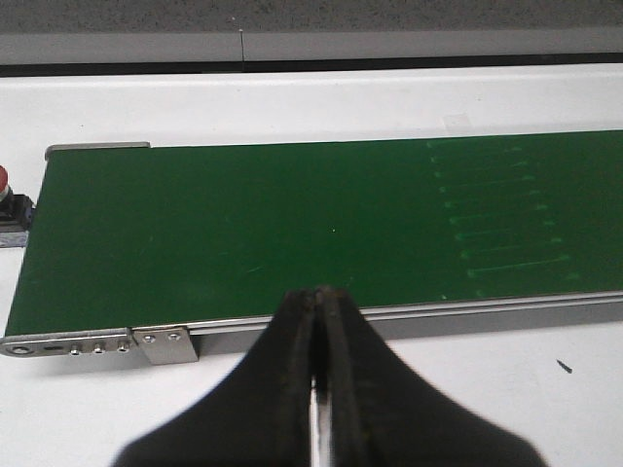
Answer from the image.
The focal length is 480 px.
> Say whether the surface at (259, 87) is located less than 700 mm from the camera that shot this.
Yes
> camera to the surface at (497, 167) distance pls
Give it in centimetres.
The depth is 39.8 cm.
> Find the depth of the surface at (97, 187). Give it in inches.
14.3 in or so.
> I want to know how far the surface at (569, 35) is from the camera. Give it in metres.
About 0.536 m.
